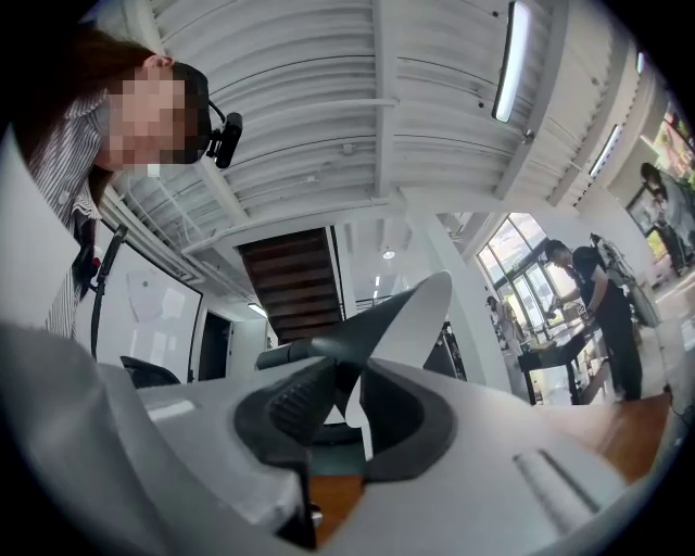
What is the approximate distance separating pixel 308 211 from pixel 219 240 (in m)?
1.226

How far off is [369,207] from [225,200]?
156.8 cm

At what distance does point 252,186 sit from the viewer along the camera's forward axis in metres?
1.505

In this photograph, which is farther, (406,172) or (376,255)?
(376,255)

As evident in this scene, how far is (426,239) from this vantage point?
1.446 m

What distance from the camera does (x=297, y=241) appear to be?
2.040m

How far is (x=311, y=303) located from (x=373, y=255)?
167.47 inches

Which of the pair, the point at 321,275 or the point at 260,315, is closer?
the point at 321,275

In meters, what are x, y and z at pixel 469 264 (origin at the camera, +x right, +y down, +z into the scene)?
(5.678, -0.608, 6.682)

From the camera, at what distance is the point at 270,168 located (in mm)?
1391

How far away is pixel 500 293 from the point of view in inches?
210.28

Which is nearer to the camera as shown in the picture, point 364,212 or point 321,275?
point 364,212

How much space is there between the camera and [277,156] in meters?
1.299

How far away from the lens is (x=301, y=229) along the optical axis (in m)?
1.846

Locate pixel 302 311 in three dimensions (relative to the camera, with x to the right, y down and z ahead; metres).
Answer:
(-0.745, 0.543, 2.545)

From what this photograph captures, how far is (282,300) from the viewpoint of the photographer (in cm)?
244.0

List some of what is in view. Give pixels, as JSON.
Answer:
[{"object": "shade", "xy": [402, 320]}]

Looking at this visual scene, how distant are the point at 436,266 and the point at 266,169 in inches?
74.41
